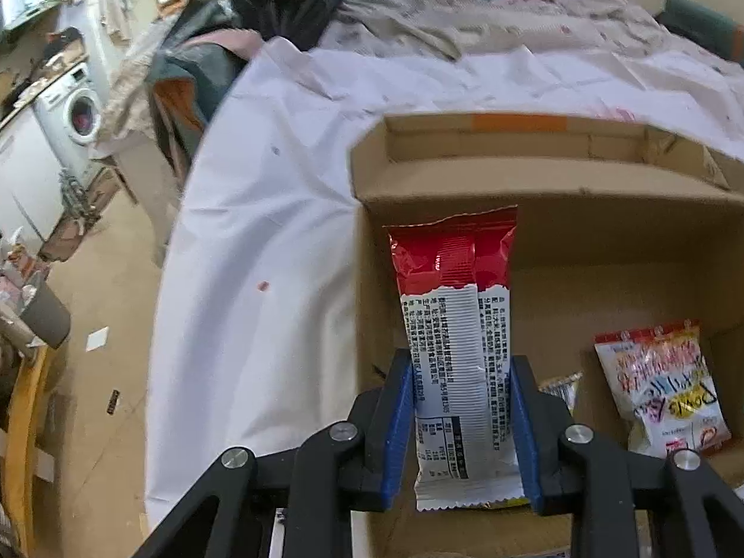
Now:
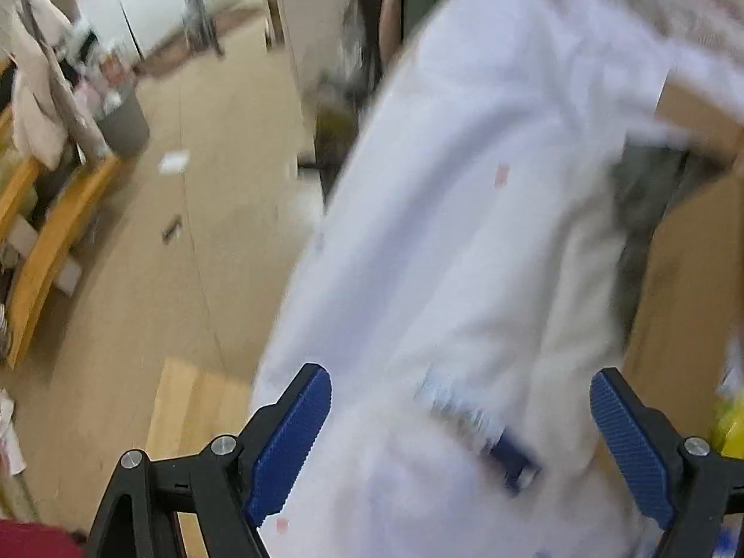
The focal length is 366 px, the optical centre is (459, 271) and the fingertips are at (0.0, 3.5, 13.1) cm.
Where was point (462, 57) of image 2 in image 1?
[219, 191]
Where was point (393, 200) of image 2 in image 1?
[184, 339]
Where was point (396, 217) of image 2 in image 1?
[189, 351]
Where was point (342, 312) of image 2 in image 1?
[177, 437]
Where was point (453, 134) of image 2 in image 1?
[221, 262]
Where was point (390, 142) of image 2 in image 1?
[176, 291]
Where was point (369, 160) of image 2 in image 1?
[165, 313]
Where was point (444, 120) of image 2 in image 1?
[206, 257]
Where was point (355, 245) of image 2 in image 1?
[168, 383]
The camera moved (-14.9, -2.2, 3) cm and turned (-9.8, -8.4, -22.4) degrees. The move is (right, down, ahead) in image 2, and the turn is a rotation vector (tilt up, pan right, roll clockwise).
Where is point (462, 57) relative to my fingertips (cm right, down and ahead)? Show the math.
Match in image 1: (219, 191)
Lens distortion: too large to triangulate
Depth ≈ 27.9 cm
Right of the camera ≈ 0.3 cm
Down from the camera ≈ -18.7 cm
Offset = (right, down, depth) − fingertips = (0.3, -18.7, 27.9) − (0.0, 3.5, 13.1) = (0.3, -22.2, 14.8) cm
Between the fingers? no
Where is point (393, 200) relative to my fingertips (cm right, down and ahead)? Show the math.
Match in image 1: (184, 339)
Lens distortion: too large to triangulate
Depth ≈ 24.6 cm
Right of the camera = (x − centre x) × depth / focal length = (393 − 459) × 24.6 / 366 = -4.4 cm
Down from the camera = (y − centre y) × depth / focal length = (200 − 271) × 24.6 / 366 = -4.8 cm
Offset = (right, down, depth) − fingertips = (-4.4, -4.8, 24.6) − (0.0, 3.5, 13.1) = (-4.4, -8.3, 11.5) cm
Between the fingers? no
